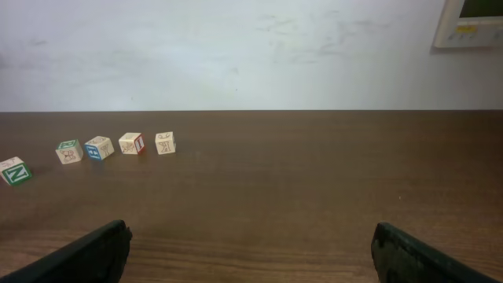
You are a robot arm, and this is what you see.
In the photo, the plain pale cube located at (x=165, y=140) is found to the left of the gripper.
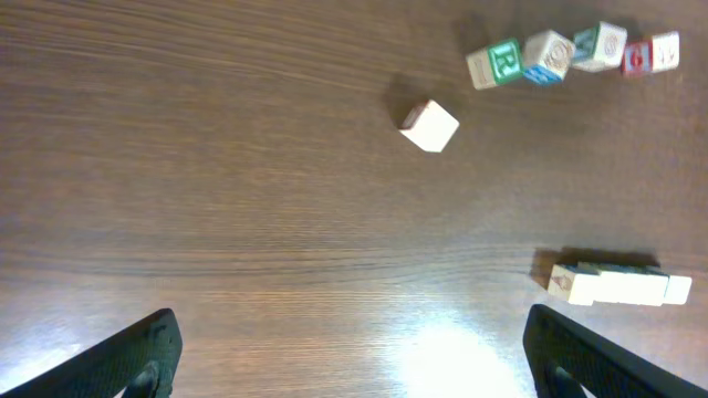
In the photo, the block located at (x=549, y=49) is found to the right of the gripper.
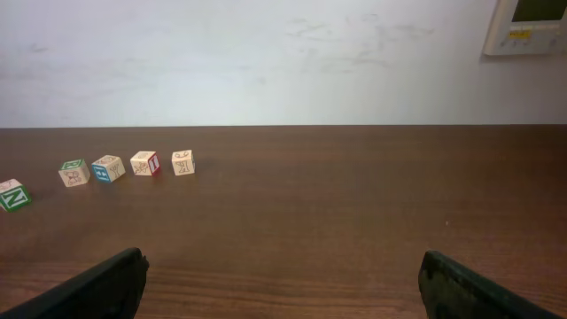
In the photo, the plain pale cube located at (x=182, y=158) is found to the left of the gripper.
